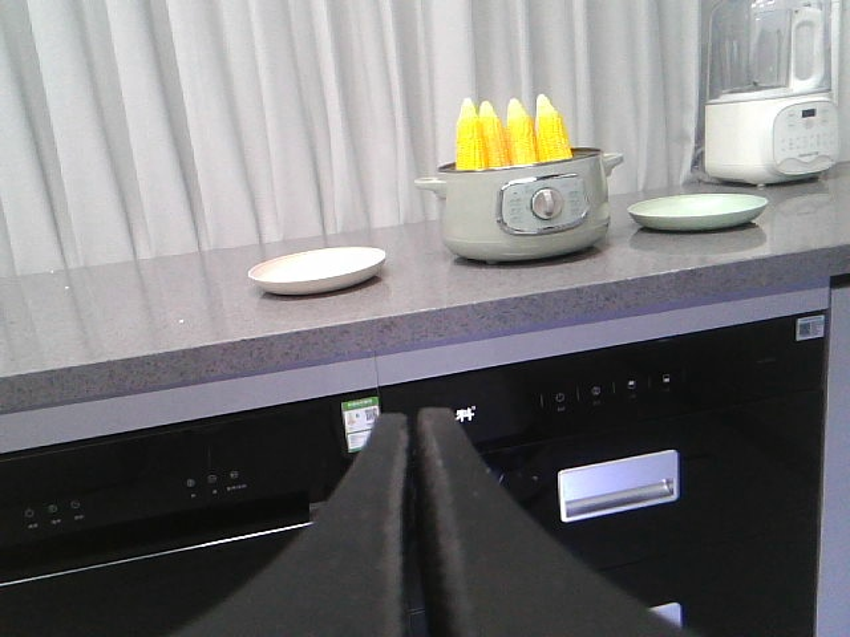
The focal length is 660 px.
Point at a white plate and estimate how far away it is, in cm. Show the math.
Position in the image: (311, 264)
Edge pixels: (256, 282), (384, 258)
Size in pixels = √((384 − 256)² + (282 − 258)²) = 130 px
Real size ≈ 18.6 cm
Distance from the camera = focal length × real size / size in pixels = 660 × 18.6 / 130 = 94.4 cm
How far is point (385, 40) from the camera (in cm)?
125.8
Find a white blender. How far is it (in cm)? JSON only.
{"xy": [772, 113], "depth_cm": 121.3}
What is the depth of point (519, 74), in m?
1.31
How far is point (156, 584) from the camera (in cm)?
78.0
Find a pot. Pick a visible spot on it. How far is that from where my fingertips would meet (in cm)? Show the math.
Where the fingertips would meet: at (408, 457), depth ≈ 12.0 cm
Pot: at (535, 211), depth ≈ 84.5 cm
Forward = object depth − fingertip depth = 84.5 − 12.0 = 72.5 cm
Right of the fingertips ≈ 16.4 cm
Down from the fingertips ≈ -13.4 cm
Distance = √(forward² + right² + down²) = √(72.5² + 16.4² + (-13.4)²) = 75.5 cm
